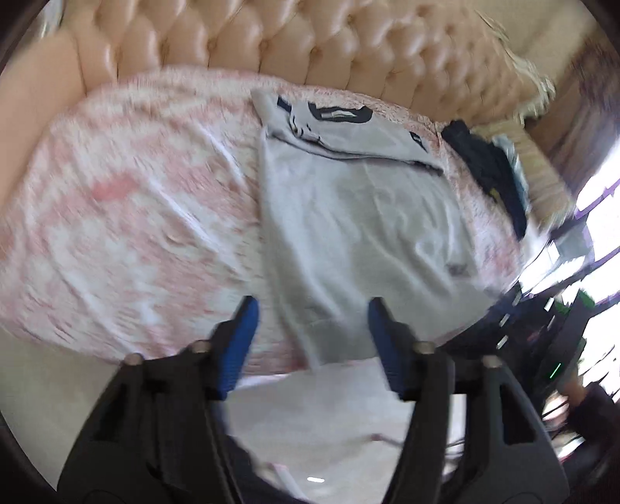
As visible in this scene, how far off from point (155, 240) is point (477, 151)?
0.711 metres

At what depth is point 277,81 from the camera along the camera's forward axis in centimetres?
48.0

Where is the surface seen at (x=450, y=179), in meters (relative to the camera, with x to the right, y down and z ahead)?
(0.255, -0.123, 0.382)

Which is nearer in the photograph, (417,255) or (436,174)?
(417,255)

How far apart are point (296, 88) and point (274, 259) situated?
47.5cm

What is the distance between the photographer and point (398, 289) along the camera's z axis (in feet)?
0.815

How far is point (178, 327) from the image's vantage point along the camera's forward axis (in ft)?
0.529

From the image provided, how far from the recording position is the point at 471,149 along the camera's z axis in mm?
505

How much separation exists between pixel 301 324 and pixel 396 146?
31.7cm

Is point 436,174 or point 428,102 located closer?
point 436,174

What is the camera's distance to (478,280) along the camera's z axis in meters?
0.291

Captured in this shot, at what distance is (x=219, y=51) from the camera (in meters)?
0.412

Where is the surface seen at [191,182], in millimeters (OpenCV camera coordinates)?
(-121, -63, 213)

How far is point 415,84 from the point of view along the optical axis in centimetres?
63.7

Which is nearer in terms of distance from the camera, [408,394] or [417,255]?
[408,394]

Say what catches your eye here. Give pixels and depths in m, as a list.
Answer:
- pink floral cover [136, 217]: 0.177 m
- light grey knit sweater [360, 217]: 0.277 m

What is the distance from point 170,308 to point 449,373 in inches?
7.43

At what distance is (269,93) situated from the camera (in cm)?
33.5
